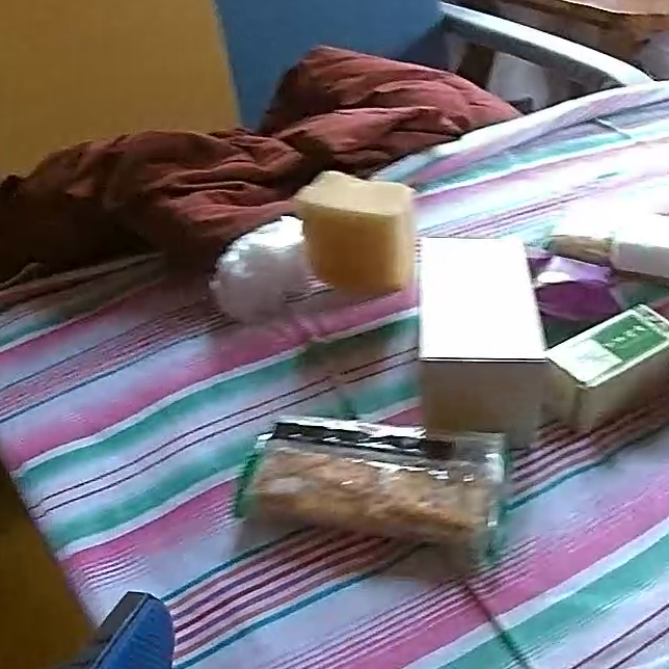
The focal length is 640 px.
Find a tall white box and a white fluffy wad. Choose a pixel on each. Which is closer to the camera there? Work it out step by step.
Tall white box: pixel (480, 332), depth ≈ 25.9 cm
White fluffy wad: pixel (261, 268), depth ≈ 33.3 cm
Compare the depths: 25.9 < 33.3
Closer to the camera: tall white box
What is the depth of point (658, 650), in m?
0.209
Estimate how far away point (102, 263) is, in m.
0.394
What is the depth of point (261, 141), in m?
0.420
